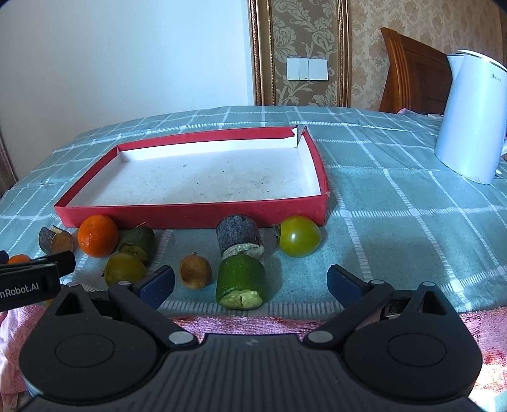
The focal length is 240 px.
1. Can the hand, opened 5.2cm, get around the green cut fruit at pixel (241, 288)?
yes
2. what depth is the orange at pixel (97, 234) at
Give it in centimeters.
Looks like 18.4cm.
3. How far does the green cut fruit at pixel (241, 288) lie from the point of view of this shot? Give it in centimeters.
Close to 14.2cm.
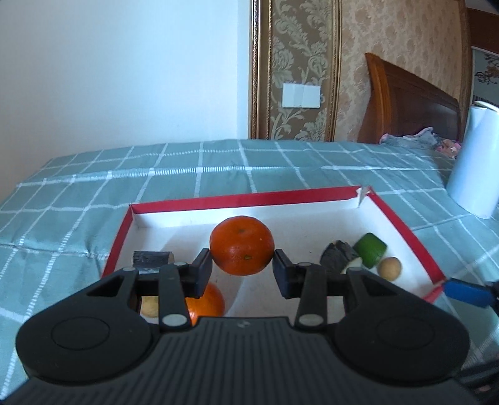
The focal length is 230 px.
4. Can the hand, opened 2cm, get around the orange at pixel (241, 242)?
no
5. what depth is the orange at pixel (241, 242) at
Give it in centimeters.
Looks like 13.5cm.
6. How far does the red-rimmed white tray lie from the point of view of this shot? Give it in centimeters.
Close to 28.5cm.
